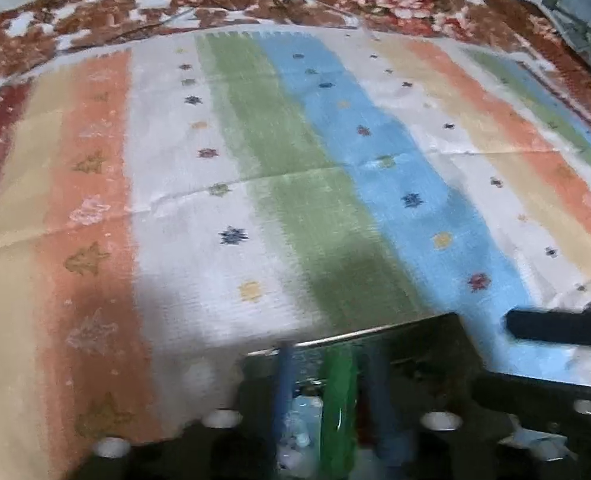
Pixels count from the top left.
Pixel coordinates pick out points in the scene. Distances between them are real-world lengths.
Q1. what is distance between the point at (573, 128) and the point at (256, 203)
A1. About 72.7cm.

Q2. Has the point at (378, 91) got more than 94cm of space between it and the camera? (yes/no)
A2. No.

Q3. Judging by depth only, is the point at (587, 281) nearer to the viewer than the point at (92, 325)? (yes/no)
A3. No.

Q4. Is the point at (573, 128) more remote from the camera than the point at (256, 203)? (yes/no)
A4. Yes.

